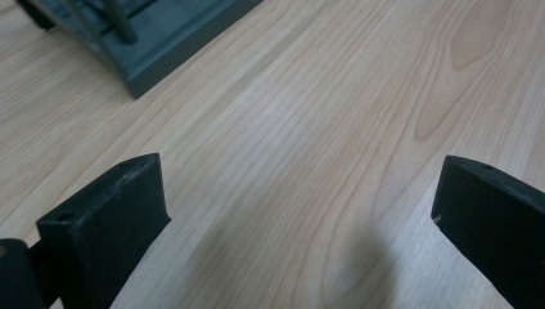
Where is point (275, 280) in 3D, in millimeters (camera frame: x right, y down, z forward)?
(1, 48, 108)

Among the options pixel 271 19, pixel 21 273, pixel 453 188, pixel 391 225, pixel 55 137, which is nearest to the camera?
pixel 21 273

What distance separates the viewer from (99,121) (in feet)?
0.470

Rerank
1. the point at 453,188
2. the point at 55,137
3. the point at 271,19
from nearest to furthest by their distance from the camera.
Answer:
the point at 453,188 < the point at 55,137 < the point at 271,19

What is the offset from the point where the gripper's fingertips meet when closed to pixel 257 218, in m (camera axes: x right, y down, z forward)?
(-0.016, 0.020, 0.006)

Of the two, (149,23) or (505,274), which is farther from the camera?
(149,23)

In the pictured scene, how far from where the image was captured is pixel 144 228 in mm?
76

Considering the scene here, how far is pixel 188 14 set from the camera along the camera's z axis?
0.159 meters

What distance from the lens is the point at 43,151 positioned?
0.442 feet

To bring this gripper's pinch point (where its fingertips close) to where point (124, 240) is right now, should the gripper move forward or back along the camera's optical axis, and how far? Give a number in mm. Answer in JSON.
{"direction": "back", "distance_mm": 45}

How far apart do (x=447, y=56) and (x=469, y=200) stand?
0.128 meters

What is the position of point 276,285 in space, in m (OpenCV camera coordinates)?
(0.002, 0.050, 0.107)

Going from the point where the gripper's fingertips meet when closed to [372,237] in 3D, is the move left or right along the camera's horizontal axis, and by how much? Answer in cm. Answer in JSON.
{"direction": "right", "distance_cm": 3.2}

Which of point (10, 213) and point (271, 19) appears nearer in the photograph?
point (10, 213)

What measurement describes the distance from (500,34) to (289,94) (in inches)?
5.71

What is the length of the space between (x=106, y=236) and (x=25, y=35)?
0.617ft

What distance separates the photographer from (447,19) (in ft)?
0.600

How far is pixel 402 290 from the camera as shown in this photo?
0.348ft

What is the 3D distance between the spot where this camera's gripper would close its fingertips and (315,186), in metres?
0.018

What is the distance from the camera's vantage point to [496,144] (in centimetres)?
13.7

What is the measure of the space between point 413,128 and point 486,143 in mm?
36

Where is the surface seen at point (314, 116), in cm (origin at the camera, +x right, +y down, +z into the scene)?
(2.2, -2.0, 14.5)

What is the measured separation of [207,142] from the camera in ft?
0.450

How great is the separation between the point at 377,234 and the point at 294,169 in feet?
0.148

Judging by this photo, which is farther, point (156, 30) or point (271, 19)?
point (271, 19)

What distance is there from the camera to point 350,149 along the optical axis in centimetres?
13.6

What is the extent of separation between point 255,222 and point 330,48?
0.377 feet
